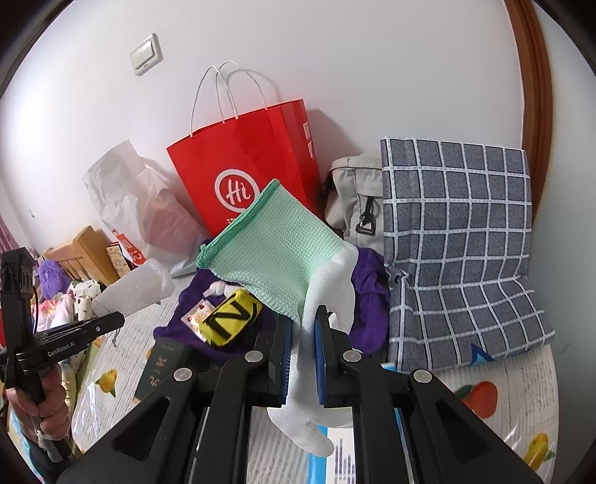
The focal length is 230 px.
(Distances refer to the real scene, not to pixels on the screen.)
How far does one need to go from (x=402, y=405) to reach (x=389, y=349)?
212mm

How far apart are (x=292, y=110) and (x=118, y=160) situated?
0.32 meters

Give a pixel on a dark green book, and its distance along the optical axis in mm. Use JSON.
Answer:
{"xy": [164, 369], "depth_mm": 245}

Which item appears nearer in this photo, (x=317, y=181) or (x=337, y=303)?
(x=337, y=303)

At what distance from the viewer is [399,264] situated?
30.3 cm

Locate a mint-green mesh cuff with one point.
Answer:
(276, 257)

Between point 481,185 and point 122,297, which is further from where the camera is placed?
point 481,185

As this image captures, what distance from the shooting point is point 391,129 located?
1.185 ft

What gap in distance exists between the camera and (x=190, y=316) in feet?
1.19

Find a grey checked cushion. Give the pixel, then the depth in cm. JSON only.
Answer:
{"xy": [462, 238], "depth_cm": 27.0}

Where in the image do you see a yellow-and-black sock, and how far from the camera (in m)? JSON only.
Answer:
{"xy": [231, 317], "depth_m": 0.338}

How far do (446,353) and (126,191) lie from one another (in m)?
0.56

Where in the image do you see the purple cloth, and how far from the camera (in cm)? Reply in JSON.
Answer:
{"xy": [369, 298], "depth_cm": 31.0}

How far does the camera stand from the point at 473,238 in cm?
26.8

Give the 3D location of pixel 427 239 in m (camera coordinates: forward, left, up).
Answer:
(0.278, -0.168, 0.019)

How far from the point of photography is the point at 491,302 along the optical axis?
252 mm

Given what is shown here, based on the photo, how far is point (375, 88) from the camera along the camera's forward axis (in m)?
0.32

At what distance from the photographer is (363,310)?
31.6 centimetres

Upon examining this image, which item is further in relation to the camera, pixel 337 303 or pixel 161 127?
pixel 161 127

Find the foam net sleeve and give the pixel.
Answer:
[134,290]

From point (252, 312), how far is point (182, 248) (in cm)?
22.8

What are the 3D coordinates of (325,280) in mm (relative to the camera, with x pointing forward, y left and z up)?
(117, -12, -14)

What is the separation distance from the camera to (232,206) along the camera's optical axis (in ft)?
1.28
